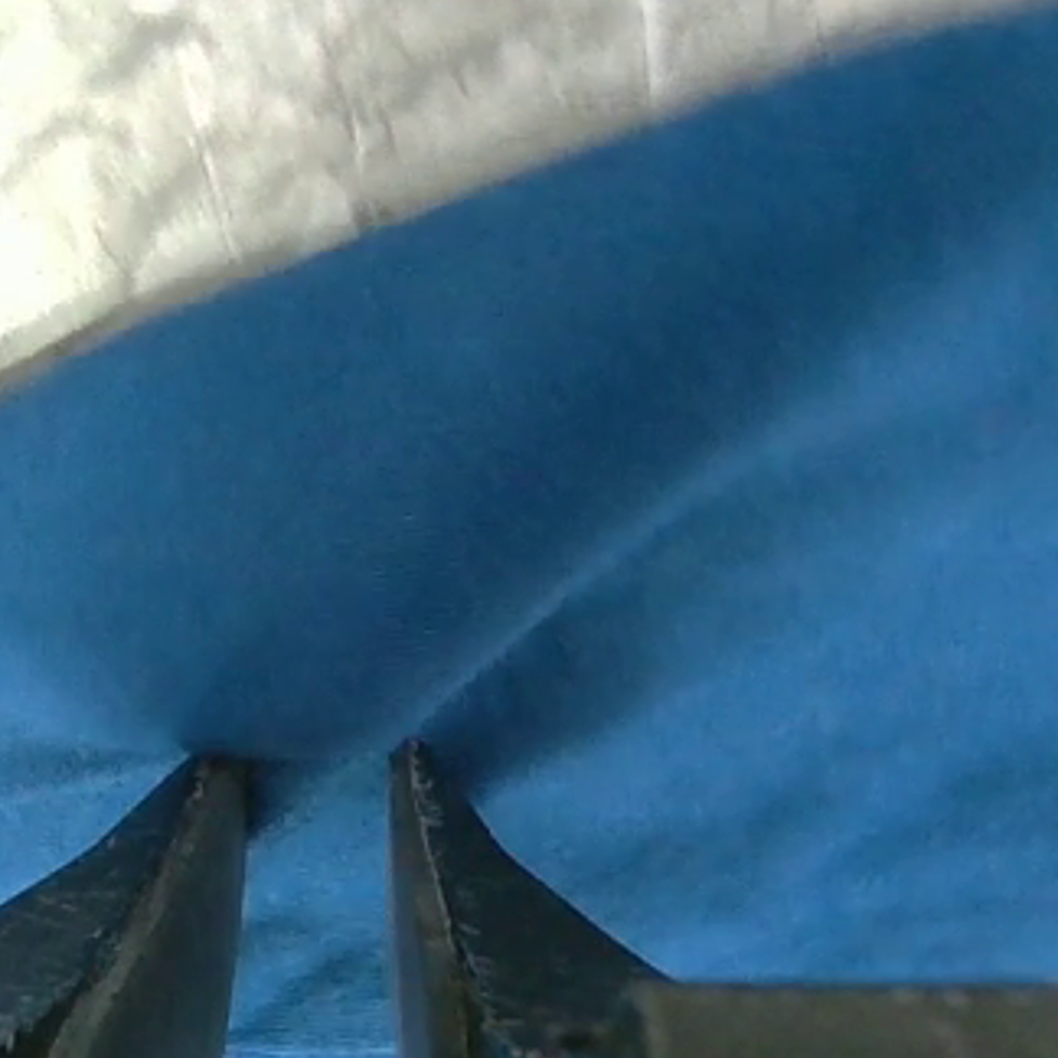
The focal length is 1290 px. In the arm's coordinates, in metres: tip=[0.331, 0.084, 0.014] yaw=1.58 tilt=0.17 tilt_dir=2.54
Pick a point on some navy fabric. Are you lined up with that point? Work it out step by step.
Navy fabric: pixel (837, 488)
Where the gripper would land: (313, 769)
Offset right in the picture ≈ 0.055 m
Offset up in the picture ≈ 0.035 m
Picture right, in the arm's axes = (cos(yaw), sin(yaw)) = (cos(1.58), sin(1.58)) = (-0.009, 1.000)
Picture up, in the arm's axes = (-sin(yaw), cos(yaw)) = (-1.000, -0.009)
Move = offset right × picture right + offset up × picture up = 0.055 × (-0.009, 1.000) + 0.035 × (-1.000, -0.009) = (-0.035, 0.055) m
Target = tip + move = (0.331, 0.084) + (-0.035, 0.055) = (0.296, 0.139) m
Length of the move = √((-0.035)² + 0.055²) = 0.065 m
Lined up (within 0.02 m)? 0.065 ≥ 0.02, so no
